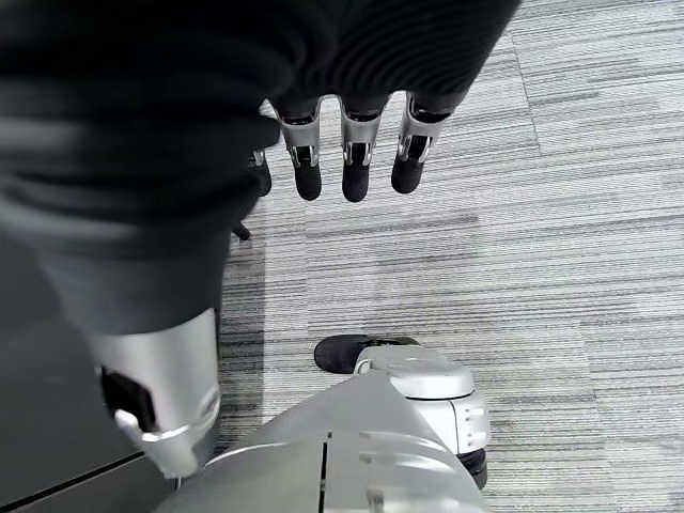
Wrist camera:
Prompt: Report the depth value at the spot at [517, 357]. Tell me briefly.
Response: 53.8 cm.

Prompt: is the spot at [177, 431] more distant from the lens than the spot at [559, 442]
Return a boolean.
Response: false

Prompt: From where this photo was taken, how far away is the spot at [263, 73]? Answer in a sentence.
Response: That's 6.1 cm.

Prompt: Pick the farther one: the spot at [379, 246] or the spot at [143, 402]. Answer in a sentence.
Response: I'd go with the spot at [379, 246].

Prompt: Say the depth of the spot at [656, 446]. Tell me briefly.
Response: Roughly 48.6 cm from the viewpoint.

Prompt: how far is it the spot at [559, 442] to the spot at [263, 73]
Tell me briefly.
Response: Looks like 64.2 cm.

Prompt: Length of the straight line joining the spot at [143, 402] and the spot at [517, 357]? Answer in a sentence.
Response: My estimate is 59.1 cm.

